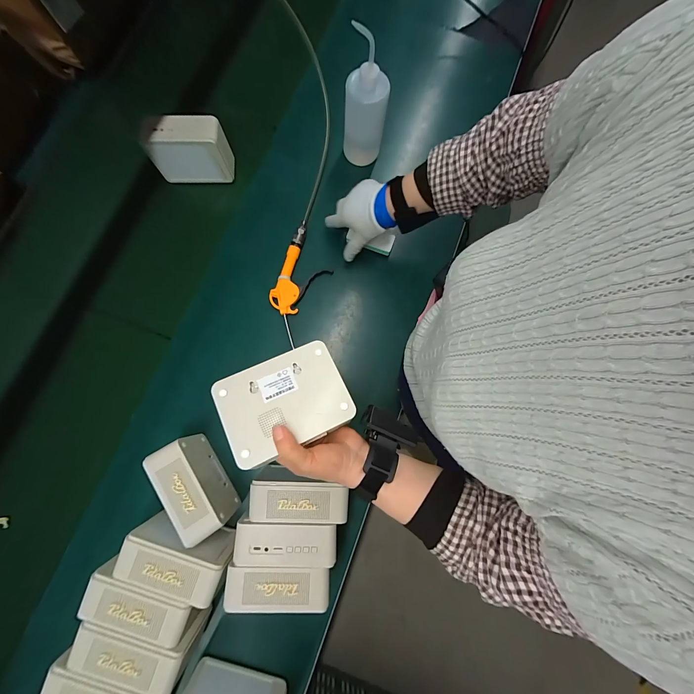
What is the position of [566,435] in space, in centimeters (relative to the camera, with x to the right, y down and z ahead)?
(13.5, 5.4, 18.3)

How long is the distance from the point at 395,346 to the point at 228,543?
1.371 feet

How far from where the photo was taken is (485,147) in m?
0.353

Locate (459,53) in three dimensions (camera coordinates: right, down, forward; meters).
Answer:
(0.272, -0.709, 0.719)

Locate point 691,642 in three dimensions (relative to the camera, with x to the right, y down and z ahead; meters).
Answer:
(0.160, 0.137, 0.138)

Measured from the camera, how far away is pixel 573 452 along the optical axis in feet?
0.591

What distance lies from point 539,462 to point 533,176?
285mm

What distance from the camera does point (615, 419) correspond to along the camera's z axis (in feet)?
0.526

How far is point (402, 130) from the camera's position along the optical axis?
81.8cm

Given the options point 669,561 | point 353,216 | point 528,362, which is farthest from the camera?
point 353,216

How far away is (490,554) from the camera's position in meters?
0.272

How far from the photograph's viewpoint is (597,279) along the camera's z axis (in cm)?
17.9

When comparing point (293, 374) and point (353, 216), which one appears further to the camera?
point (353, 216)

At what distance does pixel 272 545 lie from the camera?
40.3cm

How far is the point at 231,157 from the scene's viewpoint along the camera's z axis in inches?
23.86

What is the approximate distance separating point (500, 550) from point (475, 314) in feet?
0.687

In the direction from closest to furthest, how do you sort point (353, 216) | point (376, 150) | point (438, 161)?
point (438, 161) < point (353, 216) < point (376, 150)

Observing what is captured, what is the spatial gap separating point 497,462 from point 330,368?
0.622 ft

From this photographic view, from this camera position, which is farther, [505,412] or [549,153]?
[549,153]

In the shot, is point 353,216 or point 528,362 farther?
point 353,216

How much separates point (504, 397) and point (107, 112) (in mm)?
992

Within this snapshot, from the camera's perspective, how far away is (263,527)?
0.405 meters

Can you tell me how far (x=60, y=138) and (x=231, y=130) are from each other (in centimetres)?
38.1
